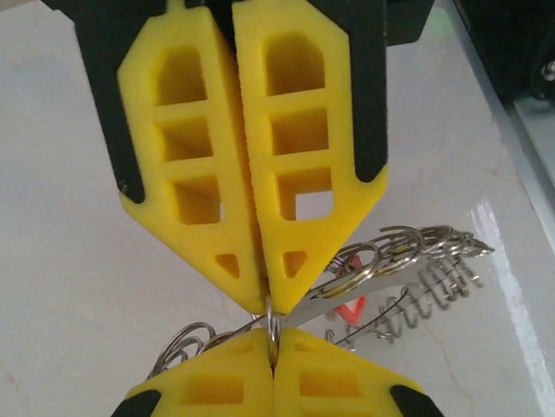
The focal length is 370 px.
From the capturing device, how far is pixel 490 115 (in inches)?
11.06

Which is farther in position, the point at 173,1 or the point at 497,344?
the point at 497,344

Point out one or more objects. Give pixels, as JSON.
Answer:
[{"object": "keyring", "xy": [363, 285]}, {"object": "red tag", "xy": [348, 311]}]

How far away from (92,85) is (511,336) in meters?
0.25

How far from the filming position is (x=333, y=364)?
7.2cm

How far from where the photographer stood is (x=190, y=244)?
0.247ft

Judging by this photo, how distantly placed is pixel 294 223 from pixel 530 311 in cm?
21.8

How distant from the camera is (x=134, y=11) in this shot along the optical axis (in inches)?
2.58

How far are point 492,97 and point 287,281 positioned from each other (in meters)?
0.29

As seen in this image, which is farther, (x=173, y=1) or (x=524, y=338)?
(x=524, y=338)

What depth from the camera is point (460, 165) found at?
270 millimetres

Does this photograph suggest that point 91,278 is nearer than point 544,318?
No

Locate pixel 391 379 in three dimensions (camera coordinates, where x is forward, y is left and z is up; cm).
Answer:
(6.6, -2.0, -3.1)

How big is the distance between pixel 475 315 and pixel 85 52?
0.796 ft

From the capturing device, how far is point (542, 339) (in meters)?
0.21

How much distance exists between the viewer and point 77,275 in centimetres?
30.5

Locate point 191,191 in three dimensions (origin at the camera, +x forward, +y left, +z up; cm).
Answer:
(7.9, 1.8, 0.4)

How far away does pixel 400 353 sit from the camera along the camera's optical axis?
0.23 meters
